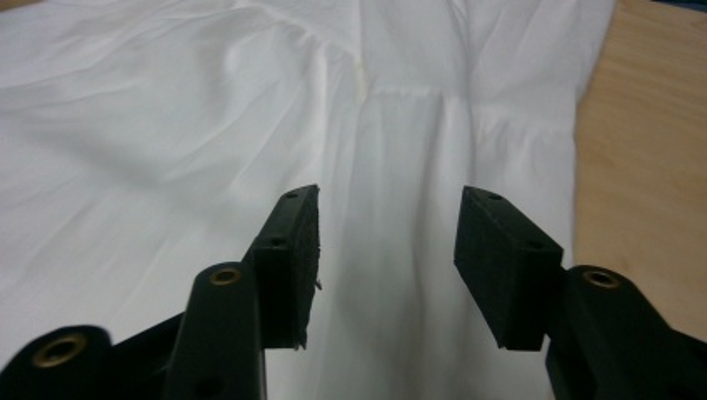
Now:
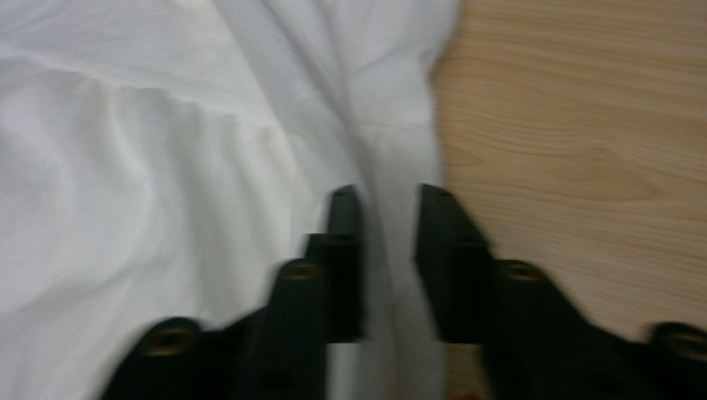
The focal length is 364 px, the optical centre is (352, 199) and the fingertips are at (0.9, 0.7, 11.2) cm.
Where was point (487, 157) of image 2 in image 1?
[620, 161]
